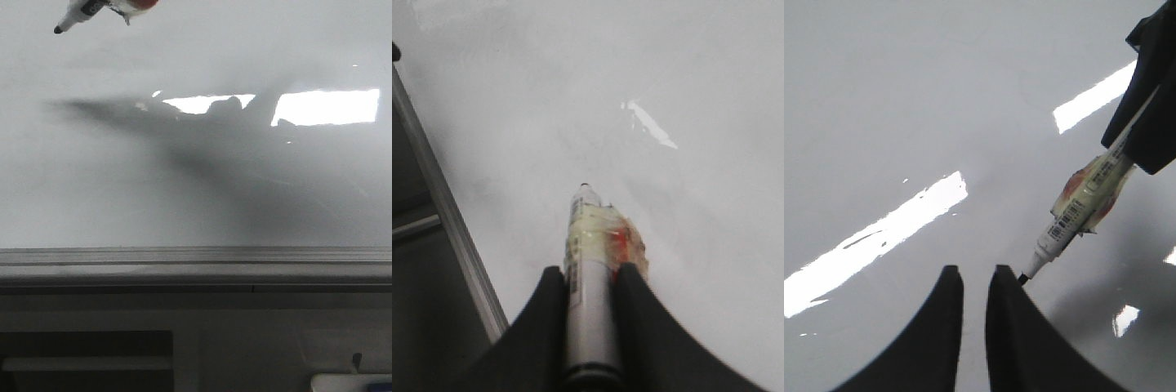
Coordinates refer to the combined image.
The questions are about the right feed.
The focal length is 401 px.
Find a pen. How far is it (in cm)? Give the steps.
Pixel: (1077, 212)
Edges: (1071, 177), (1113, 205)
Apparent size = √((1113 - 1071)² + (205 - 177)²) = 50 px
Physical size ≈ 2.6 cm
Depth = focal length · physical size / apparent size = 401 · 2.6 / 50 = 20.9 cm
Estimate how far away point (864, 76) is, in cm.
35.7
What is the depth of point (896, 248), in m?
0.269
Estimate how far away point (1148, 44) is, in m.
0.216
